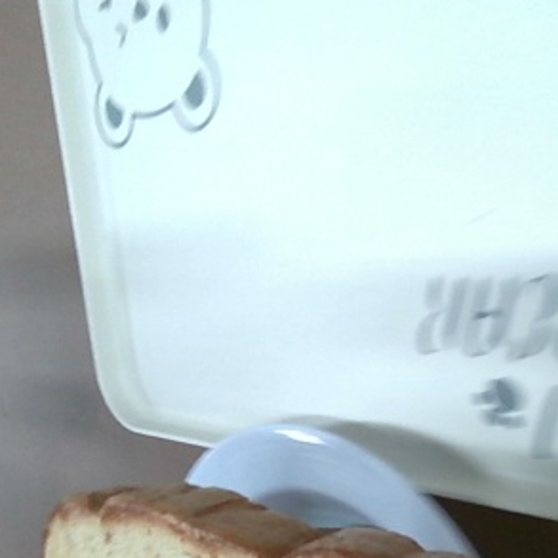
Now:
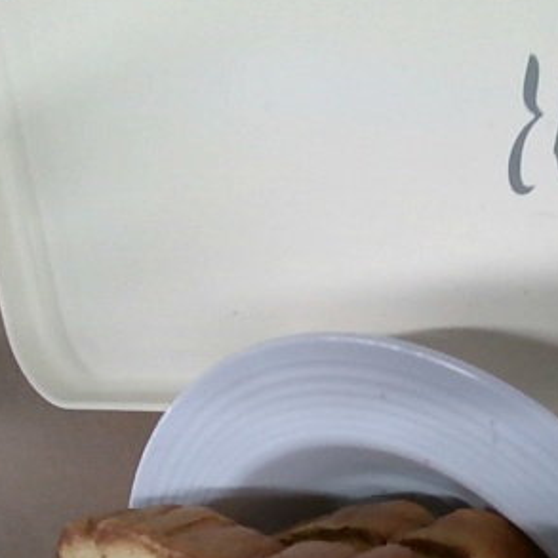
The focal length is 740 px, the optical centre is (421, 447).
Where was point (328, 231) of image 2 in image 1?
[317, 350]
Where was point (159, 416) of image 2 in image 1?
[200, 451]
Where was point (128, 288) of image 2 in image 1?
[185, 357]
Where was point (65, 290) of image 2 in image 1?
[141, 349]
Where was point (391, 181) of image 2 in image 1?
[355, 329]
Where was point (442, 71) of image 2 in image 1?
[388, 271]
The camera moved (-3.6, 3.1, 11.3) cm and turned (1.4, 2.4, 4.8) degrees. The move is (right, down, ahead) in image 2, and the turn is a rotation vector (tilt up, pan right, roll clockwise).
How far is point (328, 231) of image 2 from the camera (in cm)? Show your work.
Same point in image 1: (317, 350)
Lens distortion: small
Corrected for the turn = (317, 350) rotated by (-1.4, -2.4, -4.8) degrees = (278, 378)
Shift in y = 378 - 231 = 147 px
Pixels from centre = 378 - 447 = -69 px
Depth = (focal length * move down - pixels from centre * move ahead) / shift = (740 * 3.1 - (-69) * 11.3) / 147 = (2294 - (-779.7)) / 147 = 3073.7 / 147 = 20.9 cm
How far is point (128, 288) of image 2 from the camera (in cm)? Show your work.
Same point in image 1: (185, 357)
Lens distortion: small
Corrected for the turn = (185, 357) rotated by (-1.4, -2.4, -4.8) degrees = (145, 396)
Shift in y = 396 - 288 = 108 px
Pixels from centre = 396 - 447 = -51 px
Depth = (focal length * move down - pixels from centre * move ahead) / shift = (740 * 3.1 - (-51) * 11.3) / 108 = (2294 - (-576.3)) / 108 = 2870.3 / 108 = 26.6 cm
